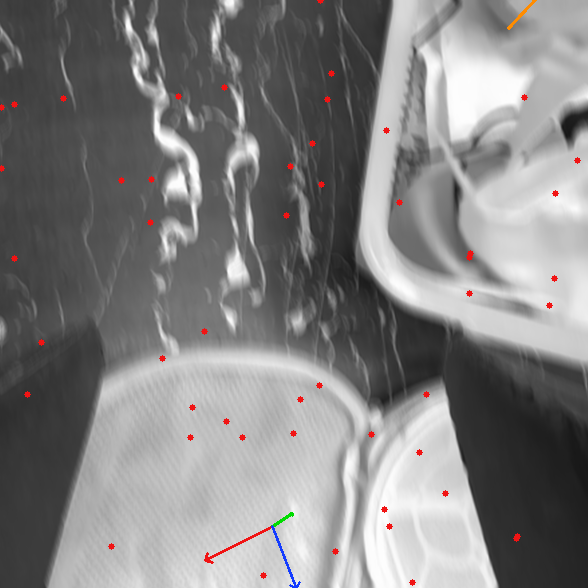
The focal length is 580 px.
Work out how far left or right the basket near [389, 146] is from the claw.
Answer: Roughly 5.2 cm to the right.
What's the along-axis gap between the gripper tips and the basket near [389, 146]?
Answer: 13.5 cm from the fingertips.
